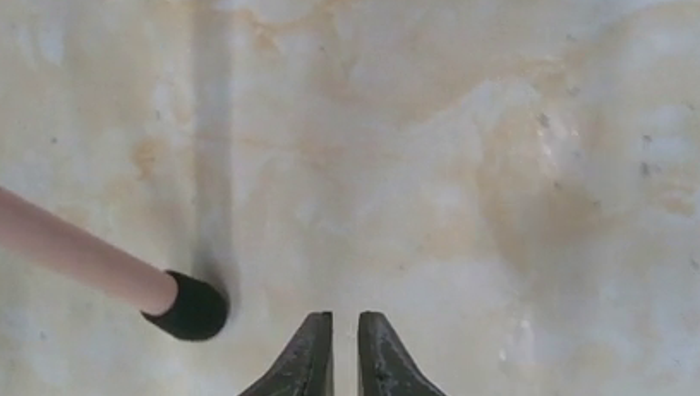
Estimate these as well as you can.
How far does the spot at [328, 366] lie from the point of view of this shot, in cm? about 11.0 centimeters
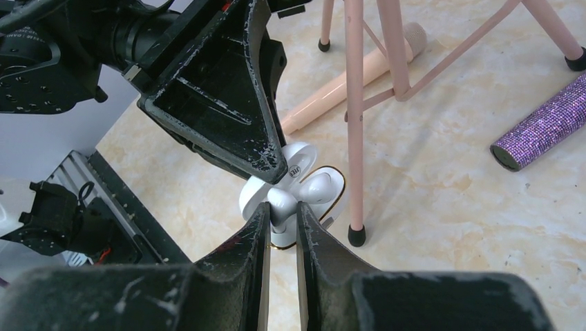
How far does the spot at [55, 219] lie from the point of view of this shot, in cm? about 41.2 centimeters
